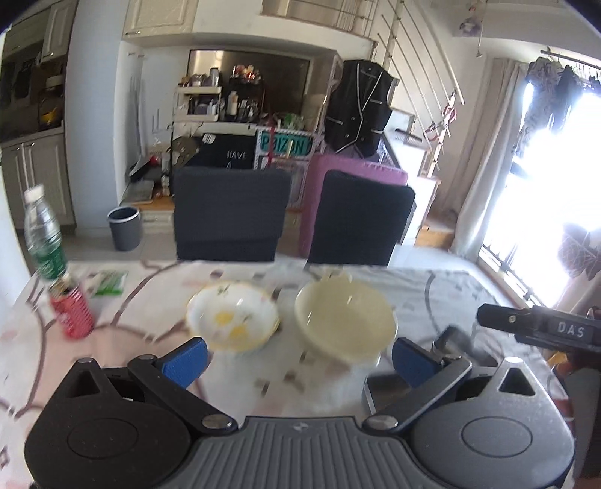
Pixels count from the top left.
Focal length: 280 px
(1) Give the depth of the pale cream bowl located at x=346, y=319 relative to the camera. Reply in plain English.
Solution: Approximately 51.3 centimeters.
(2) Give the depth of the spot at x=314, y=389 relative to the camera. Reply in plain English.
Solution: Approximately 39.9 centimeters.
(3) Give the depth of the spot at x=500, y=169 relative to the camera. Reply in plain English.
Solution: Approximately 221.1 centimeters.
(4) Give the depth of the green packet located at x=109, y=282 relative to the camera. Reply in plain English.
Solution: Approximately 48.1 centimeters.
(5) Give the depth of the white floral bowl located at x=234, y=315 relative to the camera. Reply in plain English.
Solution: Approximately 48.2 centimeters.
